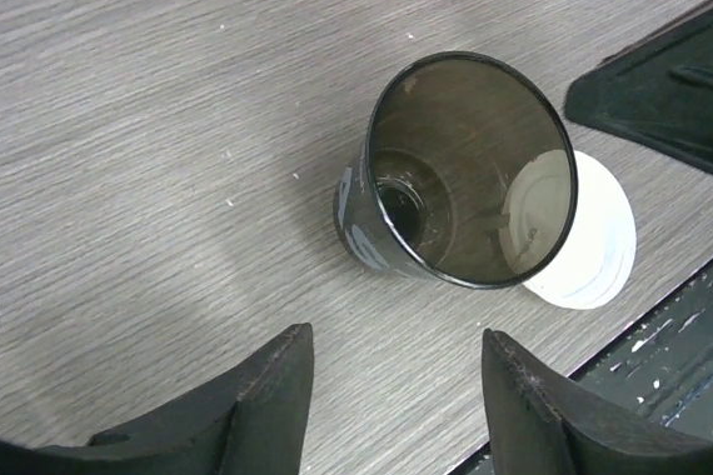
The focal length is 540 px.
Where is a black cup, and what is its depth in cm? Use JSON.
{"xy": [465, 123], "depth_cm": 23.2}
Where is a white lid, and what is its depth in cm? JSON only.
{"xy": [579, 281], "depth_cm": 32.4}
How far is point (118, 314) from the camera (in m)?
0.231
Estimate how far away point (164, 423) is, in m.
0.081
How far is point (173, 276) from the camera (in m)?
0.241
